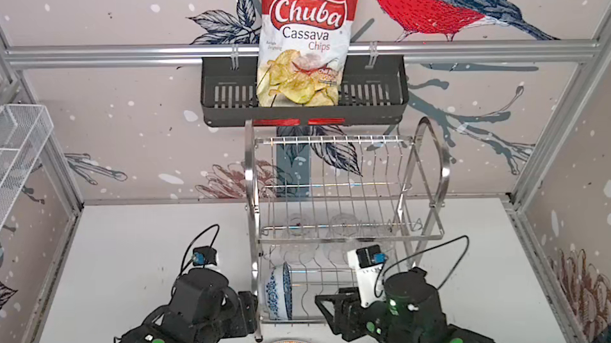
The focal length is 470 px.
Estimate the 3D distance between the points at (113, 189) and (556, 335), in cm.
111.8
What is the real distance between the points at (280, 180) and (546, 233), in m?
0.684
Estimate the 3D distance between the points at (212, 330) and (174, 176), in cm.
65.8
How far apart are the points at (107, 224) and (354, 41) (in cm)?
76.7
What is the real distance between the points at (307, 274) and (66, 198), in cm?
68.1
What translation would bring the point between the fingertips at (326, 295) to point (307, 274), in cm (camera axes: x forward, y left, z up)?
20.1, 1.9, 2.2
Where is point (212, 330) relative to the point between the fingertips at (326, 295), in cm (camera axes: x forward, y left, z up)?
-15.5, 18.1, -3.2
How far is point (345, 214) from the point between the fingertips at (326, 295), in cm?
27.2
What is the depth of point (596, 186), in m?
0.978
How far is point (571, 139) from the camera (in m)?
1.084
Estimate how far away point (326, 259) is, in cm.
105.2
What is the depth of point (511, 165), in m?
1.209
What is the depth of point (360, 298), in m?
0.717
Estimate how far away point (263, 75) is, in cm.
90.8
